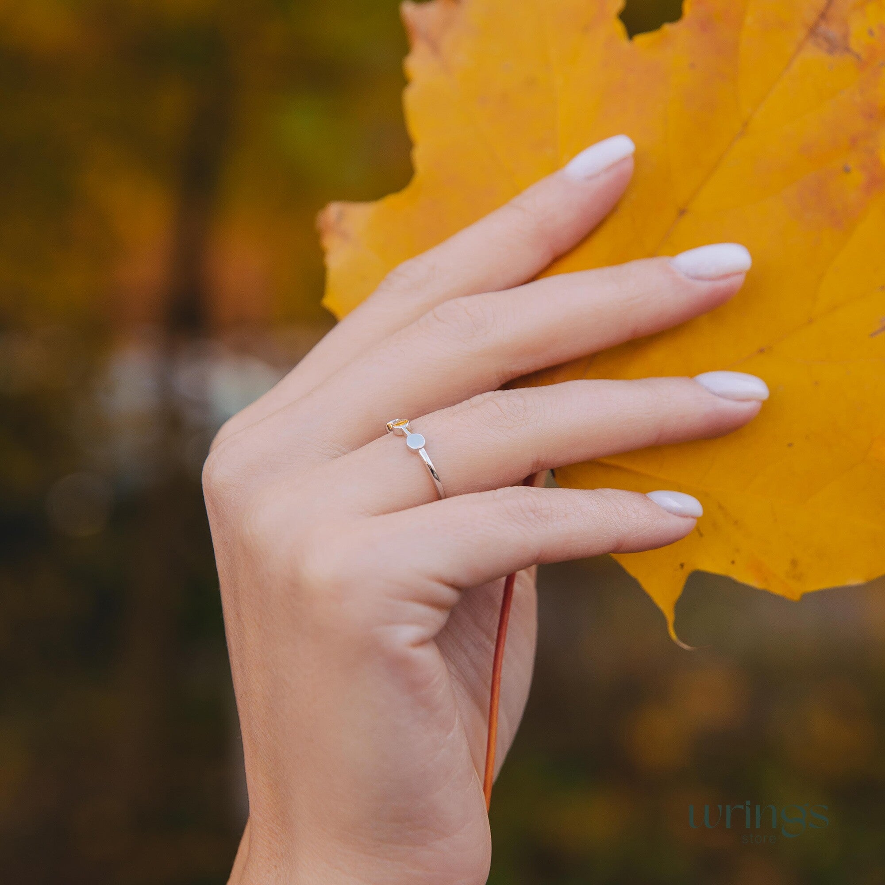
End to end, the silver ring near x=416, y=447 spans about 17 millimeters.
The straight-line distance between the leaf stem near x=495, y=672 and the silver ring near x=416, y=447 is 48 millimeters.
